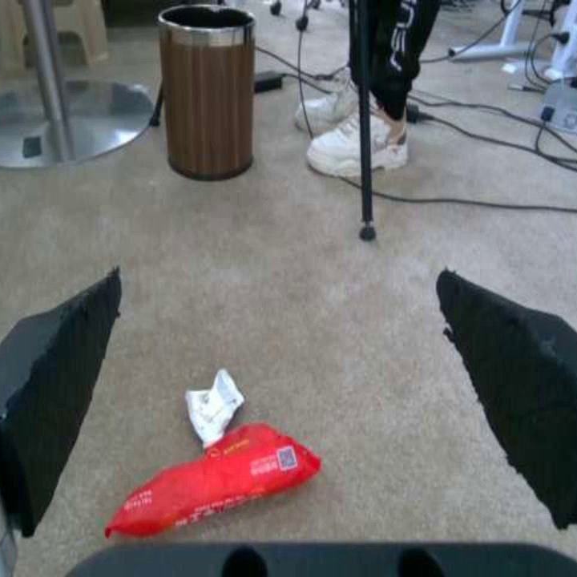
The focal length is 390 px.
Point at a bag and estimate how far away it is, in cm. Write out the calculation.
Pixel: (217, 481)
Edge pixels: (121, 506), (302, 445)
Apparent span = √((302 - 121)² + (506 - 445)²) = 191 px
Actual span ≈ 21.2 cm
Distance = focal length × actual span / apparent span = 390 × 21.2 / 191 = 43.3 cm
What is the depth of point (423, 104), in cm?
139.3
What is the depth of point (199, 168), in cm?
94.7
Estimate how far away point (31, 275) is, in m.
0.713
